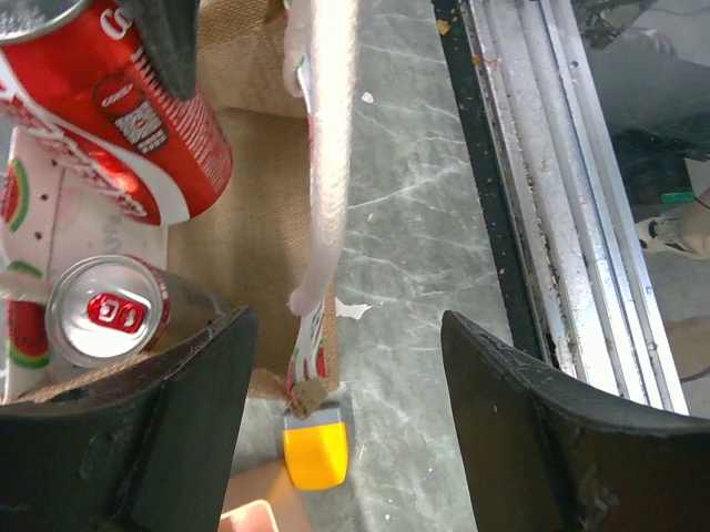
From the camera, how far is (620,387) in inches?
12.96

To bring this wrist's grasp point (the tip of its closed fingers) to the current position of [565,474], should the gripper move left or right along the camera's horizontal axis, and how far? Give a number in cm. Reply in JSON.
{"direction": "right", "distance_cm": 3.0}

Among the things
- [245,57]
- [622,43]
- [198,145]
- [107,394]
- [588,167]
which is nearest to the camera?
[107,394]

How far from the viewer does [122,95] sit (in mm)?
134

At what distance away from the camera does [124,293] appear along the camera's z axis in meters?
0.20

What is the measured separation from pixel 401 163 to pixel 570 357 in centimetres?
20.0

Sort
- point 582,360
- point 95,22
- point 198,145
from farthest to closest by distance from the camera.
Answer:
point 582,360 > point 198,145 > point 95,22

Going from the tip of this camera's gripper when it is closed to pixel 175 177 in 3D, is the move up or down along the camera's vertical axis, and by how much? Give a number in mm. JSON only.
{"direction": "up", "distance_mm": 56}

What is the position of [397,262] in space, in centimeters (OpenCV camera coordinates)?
(3.4, -0.5, 33.8)

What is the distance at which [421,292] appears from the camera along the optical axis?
1.098 feet

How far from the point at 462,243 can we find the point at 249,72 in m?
0.20

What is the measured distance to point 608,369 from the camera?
1.077 ft

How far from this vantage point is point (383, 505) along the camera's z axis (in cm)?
30.8

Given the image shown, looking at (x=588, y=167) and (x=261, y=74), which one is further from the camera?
(x=588, y=167)

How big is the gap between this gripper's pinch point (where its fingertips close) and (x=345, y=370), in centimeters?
18.3

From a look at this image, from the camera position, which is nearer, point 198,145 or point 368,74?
point 198,145

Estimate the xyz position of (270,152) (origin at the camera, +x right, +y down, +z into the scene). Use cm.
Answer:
(-6.6, -9.3, 34.5)

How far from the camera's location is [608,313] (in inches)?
13.28

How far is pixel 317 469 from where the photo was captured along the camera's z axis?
290 millimetres

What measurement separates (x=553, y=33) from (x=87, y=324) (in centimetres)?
41.4

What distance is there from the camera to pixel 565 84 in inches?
14.41

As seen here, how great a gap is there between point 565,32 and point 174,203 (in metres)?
0.37

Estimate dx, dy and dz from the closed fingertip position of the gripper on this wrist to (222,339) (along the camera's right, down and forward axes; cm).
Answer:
(-3.7, 0.1, -3.1)

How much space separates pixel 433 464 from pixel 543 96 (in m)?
0.31

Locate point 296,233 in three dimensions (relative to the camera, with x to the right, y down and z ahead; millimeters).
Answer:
(-44, -28, 337)

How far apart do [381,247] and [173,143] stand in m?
0.20

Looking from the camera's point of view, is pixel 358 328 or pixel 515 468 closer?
pixel 515 468
